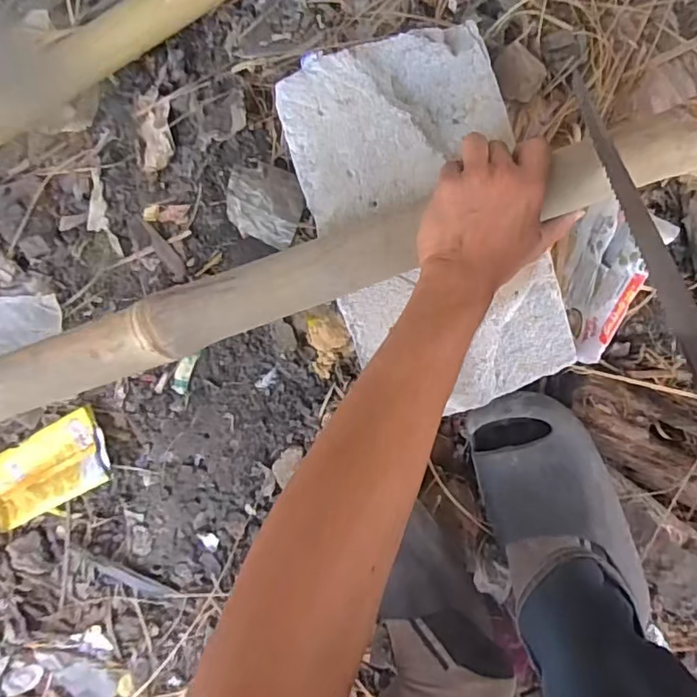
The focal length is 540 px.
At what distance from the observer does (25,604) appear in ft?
2.329

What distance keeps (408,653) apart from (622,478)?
10.78 inches

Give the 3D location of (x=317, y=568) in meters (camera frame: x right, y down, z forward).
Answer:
(-0.012, 0.106, 0.276)

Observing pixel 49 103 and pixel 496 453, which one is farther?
pixel 49 103

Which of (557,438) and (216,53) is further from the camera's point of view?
(216,53)

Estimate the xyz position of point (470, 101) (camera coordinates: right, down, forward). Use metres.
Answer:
(0.114, -0.227, 0.472)

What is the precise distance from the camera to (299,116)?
489mm

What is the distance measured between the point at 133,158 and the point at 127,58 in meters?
0.108

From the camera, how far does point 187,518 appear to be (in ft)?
2.214

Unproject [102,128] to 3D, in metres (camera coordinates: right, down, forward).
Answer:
(-0.282, -0.261, 0.674)

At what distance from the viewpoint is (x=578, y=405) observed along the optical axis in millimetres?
543

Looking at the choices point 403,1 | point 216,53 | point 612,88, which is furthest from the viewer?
point 216,53

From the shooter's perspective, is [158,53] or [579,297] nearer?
[579,297]

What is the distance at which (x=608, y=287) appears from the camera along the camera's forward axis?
507mm

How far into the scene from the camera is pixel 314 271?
1.426 feet

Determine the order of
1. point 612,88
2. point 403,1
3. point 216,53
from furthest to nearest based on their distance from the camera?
point 216,53
point 403,1
point 612,88

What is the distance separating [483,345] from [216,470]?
13.99 inches

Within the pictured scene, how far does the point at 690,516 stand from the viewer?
0.536 meters

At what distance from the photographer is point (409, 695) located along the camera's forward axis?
1.673ft

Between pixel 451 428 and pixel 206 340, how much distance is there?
0.281 m

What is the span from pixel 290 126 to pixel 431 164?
0.437ft

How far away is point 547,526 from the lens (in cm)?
51.6

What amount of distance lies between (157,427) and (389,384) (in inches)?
16.81
